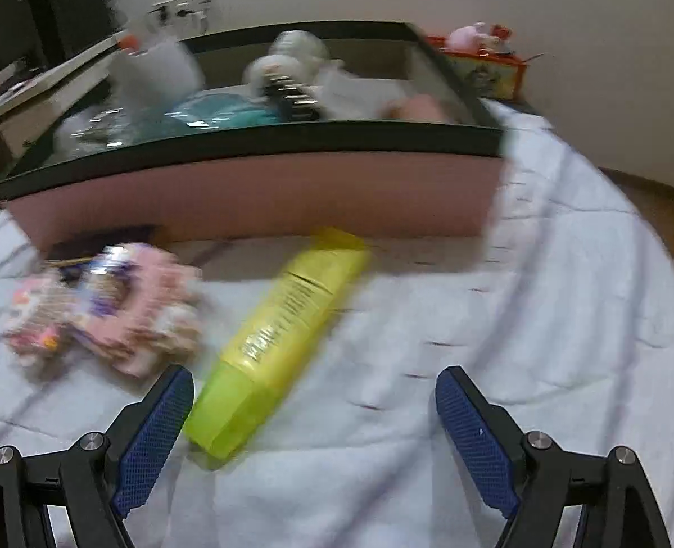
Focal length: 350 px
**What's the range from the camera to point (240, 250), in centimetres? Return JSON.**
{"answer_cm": 15.9}

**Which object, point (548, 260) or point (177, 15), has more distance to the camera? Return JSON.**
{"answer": "point (177, 15)"}

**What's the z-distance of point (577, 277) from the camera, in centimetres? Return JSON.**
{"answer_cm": 14.2}

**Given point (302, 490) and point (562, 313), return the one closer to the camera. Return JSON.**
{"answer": "point (302, 490)"}

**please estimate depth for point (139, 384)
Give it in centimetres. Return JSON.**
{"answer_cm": 11.6}

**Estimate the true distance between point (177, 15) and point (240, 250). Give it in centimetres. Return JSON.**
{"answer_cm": 129.9}

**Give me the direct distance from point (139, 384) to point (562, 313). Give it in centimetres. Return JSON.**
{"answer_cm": 18.1}

